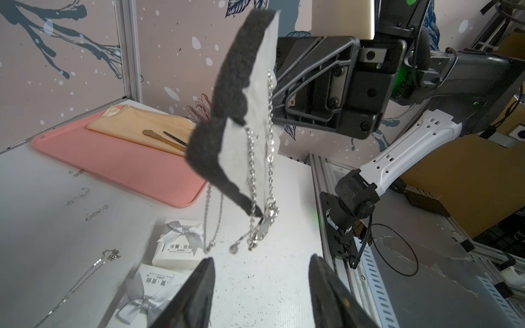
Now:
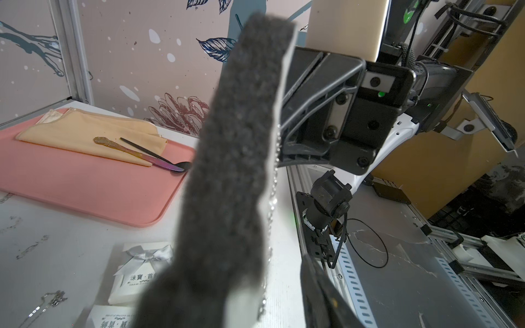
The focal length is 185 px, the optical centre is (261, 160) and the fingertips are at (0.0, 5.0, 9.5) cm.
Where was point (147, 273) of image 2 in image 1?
[183, 244]
